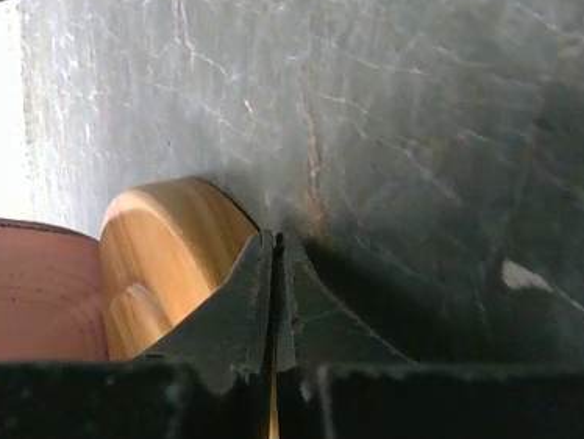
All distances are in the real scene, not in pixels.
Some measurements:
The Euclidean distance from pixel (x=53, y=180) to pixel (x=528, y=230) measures 0.377 metres.
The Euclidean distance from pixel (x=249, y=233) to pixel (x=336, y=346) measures 0.084 metres.
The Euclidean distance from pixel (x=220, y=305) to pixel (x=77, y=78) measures 0.240 metres.
